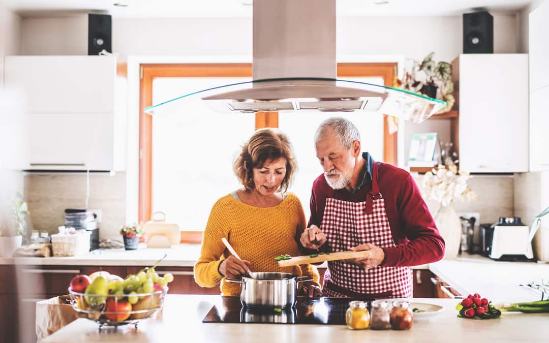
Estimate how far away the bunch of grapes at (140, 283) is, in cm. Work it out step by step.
Edges: (108, 294), (171, 273)
True span ≈ 21.5 cm
Span in pixels = sqrt((171 - 108)^2 + (294 - 273)^2) = 66 px
Focal length ≈ 550 px
Distance from the camera = focal length * true span / span in pixels = 550 * 21.5 / 66 = 179.2 cm
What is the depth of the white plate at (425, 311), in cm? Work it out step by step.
Edges: (410, 307), (444, 308)
True span ≈ 12.6 cm
Span in pixels = sqrt((444 - 410)^2 + (308 - 307)^2) = 34 px
Distance from the camera = focal length * true span / span in pixels = 550 * 12.6 / 34 = 203.8 cm
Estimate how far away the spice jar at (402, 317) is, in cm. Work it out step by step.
Edges: (401, 300), (401, 330)
True span ≈ 9.8 cm
Span in pixels = 330 - 300 = 30 px
Distance from the camera = focal length * true span / span in pixels = 550 * 9.8 / 30 = 179.7 cm
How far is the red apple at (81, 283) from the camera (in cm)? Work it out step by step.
Edges: (69, 283), (90, 283)
True span ≈ 6.8 cm
Span in pixels = 90 - 69 = 21 px
Distance from the camera = focal length * true span / span in pixels = 550 * 6.8 / 21 = 178.1 cm
